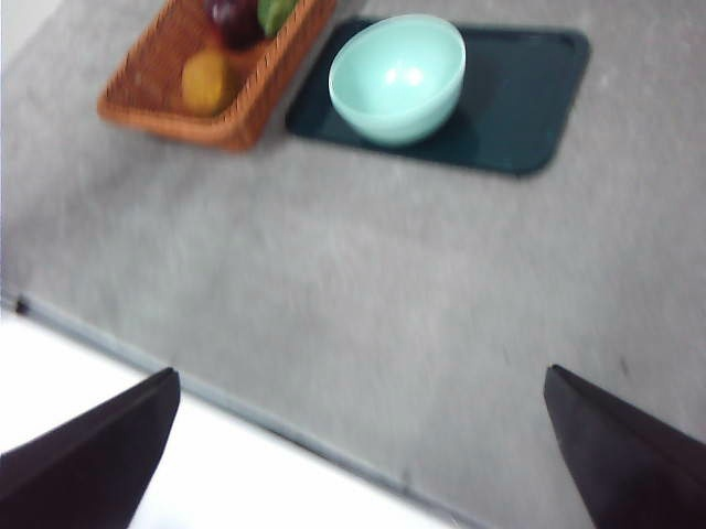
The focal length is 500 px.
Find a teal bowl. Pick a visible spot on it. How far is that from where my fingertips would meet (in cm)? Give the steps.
Where the fingertips would meet: pixel (365, 382), depth ≈ 12.3 cm
Teal bowl: pixel (395, 76), depth ≈ 48.1 cm
Forward = object depth - fingertip depth = 48.1 - 12.3 = 35.8 cm
Right of the fingertips ≈ 3.1 cm
Down from the fingertips ≈ -21.0 cm
Distance = √(forward² + right² + down²) = √(35.8² + 3.1² + (-21.0)²) = 41.6 cm
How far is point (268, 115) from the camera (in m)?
0.523
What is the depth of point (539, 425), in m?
0.326
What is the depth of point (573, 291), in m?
0.360
